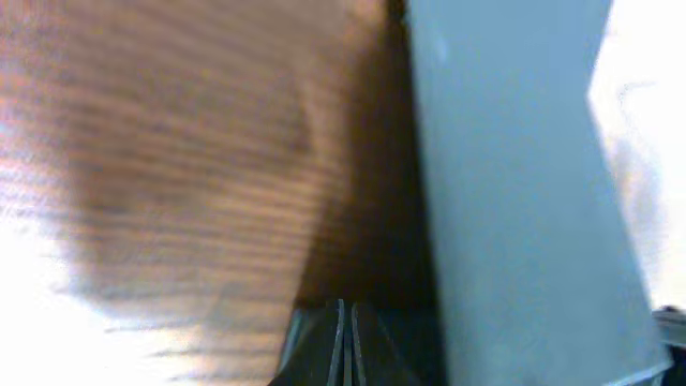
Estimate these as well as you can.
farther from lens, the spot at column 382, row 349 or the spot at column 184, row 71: The spot at column 184, row 71.
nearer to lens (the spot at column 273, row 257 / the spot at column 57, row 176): The spot at column 57, row 176.
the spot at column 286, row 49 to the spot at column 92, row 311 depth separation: 0.022 meters.
